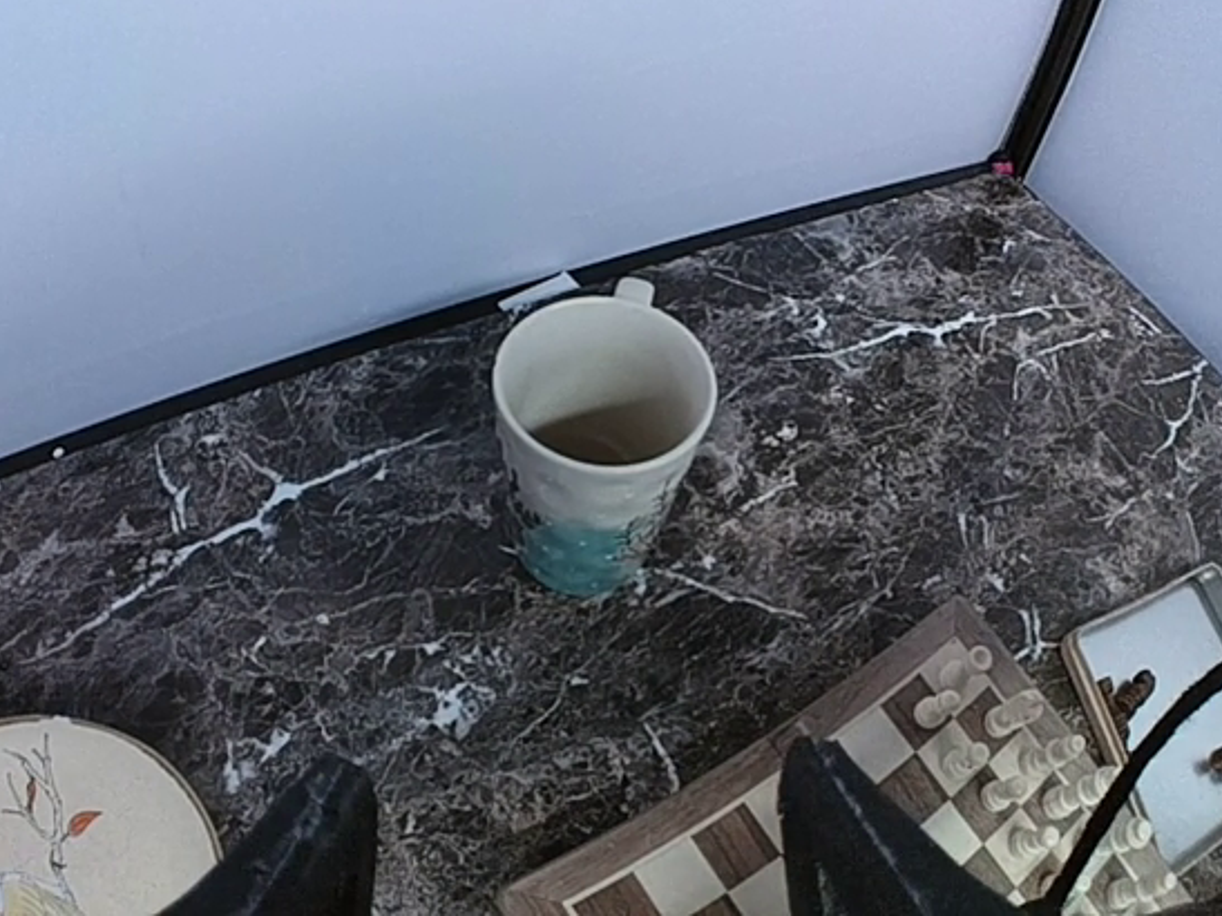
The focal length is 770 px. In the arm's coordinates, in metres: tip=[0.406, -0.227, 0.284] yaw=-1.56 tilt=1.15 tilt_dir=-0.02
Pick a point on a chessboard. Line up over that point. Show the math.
Chessboard: at (702, 854)
Where the gripper would land: (543, 897)
Error right in the picture: about 0.069 m
Error up in the picture: about 0.017 m
Picture right, in the arm's axes = (cos(yaw), sin(yaw)) = (cos(-1.56), sin(-1.56)) = (0.011, -1.000)
Picture up, in the arm's axes = (-sin(yaw), cos(yaw)) = (1.000, 0.011)
Move = error right * picture right + error up * picture up = 0.069 * (0.011, -1.000) + 0.017 * (1.000, 0.011) = (0.018, -0.069) m
Target = tip + move = (0.406, -0.227) + (0.018, -0.069) = (0.424, -0.296) m
Distance to move = sqrt(0.018^2 + (-0.069)^2) = 0.071 m
Lined up before the move (within 0.02 m)? 0.071 >= 0.02, so no
